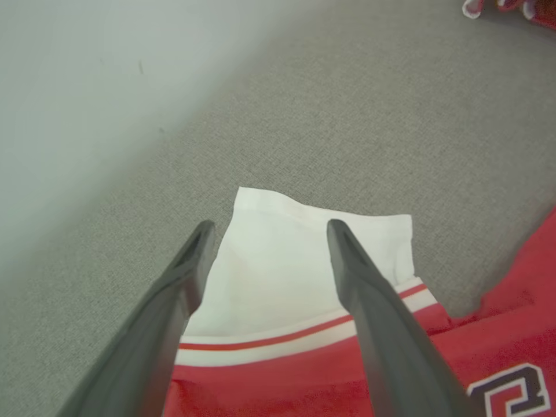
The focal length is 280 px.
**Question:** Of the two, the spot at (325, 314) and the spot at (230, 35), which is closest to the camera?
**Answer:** The spot at (325, 314) is nearer the lens.

